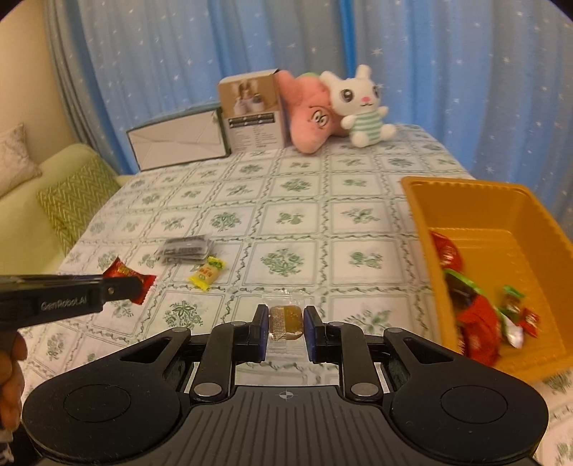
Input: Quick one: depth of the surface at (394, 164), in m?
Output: 0.471 m, roughly.
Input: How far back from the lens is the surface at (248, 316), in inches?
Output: It's about 10.7 in away.
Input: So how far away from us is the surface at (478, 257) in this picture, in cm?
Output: Its depth is about 27.6 cm.
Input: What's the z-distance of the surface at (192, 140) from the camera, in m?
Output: Maybe 0.585 m.
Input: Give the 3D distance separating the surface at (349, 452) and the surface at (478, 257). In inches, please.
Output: It's about 13.2 in.
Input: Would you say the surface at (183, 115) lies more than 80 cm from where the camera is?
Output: no
